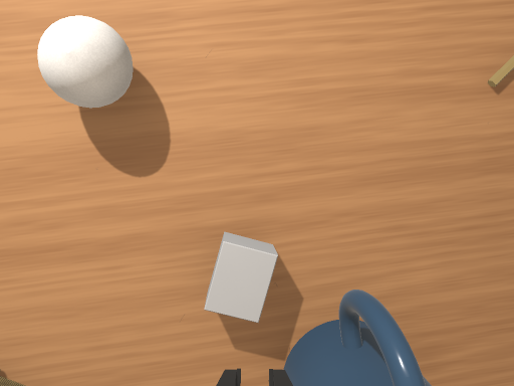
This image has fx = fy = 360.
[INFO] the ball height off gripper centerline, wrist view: Up 12.0cm
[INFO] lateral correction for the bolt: Left 13.2cm
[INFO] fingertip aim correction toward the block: Left 0.7cm, up 2.2cm
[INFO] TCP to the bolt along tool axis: 5.4cm
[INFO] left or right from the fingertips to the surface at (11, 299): Left
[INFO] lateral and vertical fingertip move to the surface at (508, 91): Right 14.2cm, up 11.8cm
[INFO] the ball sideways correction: Left 7.1cm
